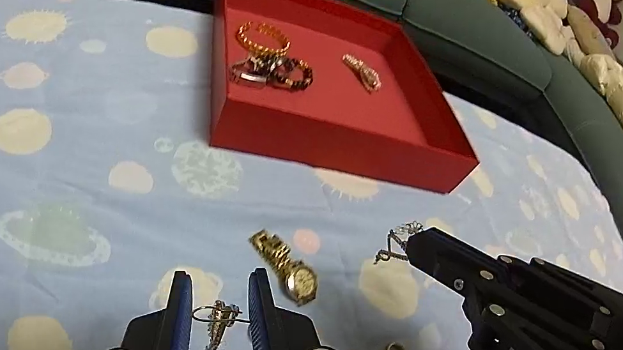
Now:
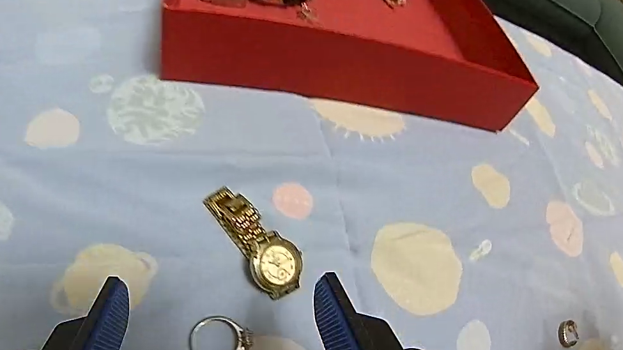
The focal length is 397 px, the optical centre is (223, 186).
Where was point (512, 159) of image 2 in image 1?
[457, 215]
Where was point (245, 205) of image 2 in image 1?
[279, 242]
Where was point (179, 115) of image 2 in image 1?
[225, 175]
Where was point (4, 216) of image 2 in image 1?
[102, 243]
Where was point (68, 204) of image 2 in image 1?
[153, 236]
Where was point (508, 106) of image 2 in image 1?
[455, 176]
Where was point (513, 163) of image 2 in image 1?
[458, 217]
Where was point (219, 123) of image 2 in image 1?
[254, 183]
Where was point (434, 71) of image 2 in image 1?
[404, 152]
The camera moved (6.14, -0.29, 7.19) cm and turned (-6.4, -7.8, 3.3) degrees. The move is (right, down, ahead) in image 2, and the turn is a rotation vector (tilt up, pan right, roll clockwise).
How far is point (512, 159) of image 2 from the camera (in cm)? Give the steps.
In image 1: (457, 215)
Lens distortion: too large to triangulate
Depth by eye ≈ 22.5 cm
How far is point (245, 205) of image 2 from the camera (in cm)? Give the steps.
In image 1: (279, 242)
Lens distortion: small
Corrected for the turn = (279, 242) rotated by (6.4, 7.8, -3.3) degrees = (337, 193)
Disparity in x = 337 - 245 = 92 px
Pixels from centre = 337 - 223 = 114 px
Depth = (focal length * move right - pixels from centre * move ahead) / disparity = (397 * 6.14 - 114 * 7.19) / 92 = (2437.58 - 819.66) / 92 = 1617.92 / 92 = 17.6 cm
